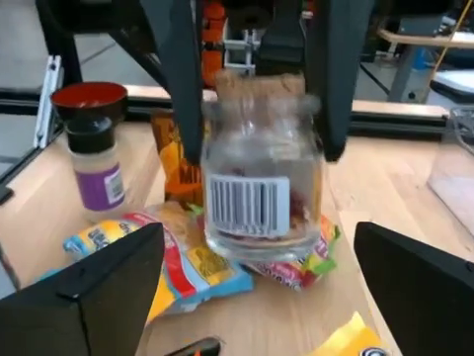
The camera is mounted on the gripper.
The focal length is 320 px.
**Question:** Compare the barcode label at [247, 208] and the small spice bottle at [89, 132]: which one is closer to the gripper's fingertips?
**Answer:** the barcode label

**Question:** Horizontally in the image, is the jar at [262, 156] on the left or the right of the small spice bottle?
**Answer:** right

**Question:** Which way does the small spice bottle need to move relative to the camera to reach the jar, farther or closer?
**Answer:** closer

